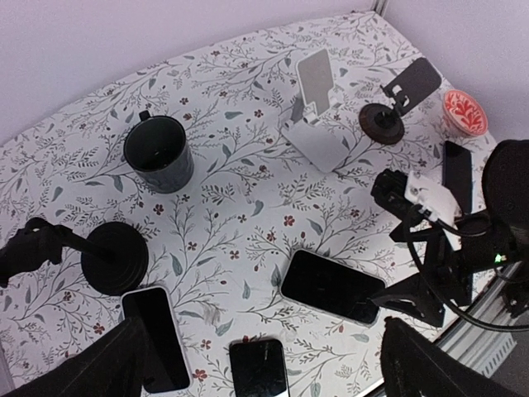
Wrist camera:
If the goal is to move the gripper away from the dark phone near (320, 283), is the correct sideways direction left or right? Left
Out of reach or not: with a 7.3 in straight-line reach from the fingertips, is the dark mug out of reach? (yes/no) Yes
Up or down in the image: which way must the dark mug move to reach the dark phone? Down
